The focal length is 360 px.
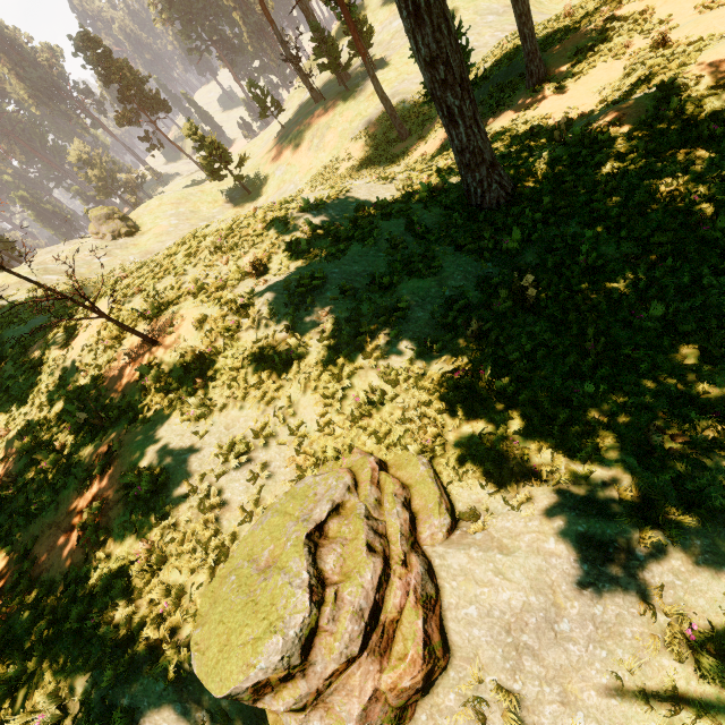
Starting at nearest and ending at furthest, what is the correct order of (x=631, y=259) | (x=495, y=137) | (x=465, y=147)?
(x=631, y=259)
(x=465, y=147)
(x=495, y=137)

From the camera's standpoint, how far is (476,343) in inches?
307

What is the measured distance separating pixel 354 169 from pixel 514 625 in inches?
1346

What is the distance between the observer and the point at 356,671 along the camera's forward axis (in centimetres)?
385

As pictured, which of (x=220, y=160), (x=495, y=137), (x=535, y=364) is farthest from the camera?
(x=220, y=160)

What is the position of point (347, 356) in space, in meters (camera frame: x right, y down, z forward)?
(-0.34, -0.14, 8.07)

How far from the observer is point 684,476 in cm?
503

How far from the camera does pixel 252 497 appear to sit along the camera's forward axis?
6.88 metres

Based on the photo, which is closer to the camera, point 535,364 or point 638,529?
point 638,529

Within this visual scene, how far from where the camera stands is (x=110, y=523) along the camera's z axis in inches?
285

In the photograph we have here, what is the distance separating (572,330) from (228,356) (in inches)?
306

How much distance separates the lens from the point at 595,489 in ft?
17.5

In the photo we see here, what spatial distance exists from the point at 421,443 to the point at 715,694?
4.57 m

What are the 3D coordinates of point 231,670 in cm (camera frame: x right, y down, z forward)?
(-130, 305, 360)

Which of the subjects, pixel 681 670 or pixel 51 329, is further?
pixel 51 329

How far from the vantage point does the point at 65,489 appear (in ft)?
28.1

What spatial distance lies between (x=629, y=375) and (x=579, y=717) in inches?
188

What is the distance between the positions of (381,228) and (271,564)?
950cm

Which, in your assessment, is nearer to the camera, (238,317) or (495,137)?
(238,317)

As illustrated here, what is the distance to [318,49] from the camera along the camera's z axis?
112ft

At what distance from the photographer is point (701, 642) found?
14.0 feet

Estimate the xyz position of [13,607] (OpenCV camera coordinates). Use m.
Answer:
(-6.90, 4.84, 7.15)

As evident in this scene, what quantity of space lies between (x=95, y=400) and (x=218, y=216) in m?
35.3
